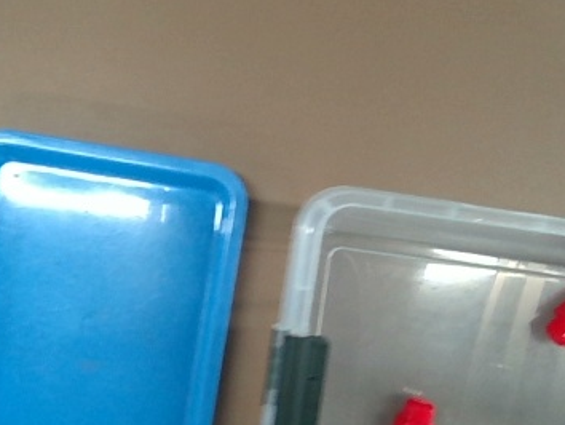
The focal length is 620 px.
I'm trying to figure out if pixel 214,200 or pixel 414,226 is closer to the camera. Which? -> Pixel 414,226 sits closer.
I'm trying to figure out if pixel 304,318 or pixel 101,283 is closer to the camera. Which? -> Pixel 304,318 sits closer.
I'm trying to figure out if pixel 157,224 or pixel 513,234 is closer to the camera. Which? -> Pixel 513,234 sits closer.
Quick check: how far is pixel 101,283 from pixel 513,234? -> Somewhere around 0.363 metres.
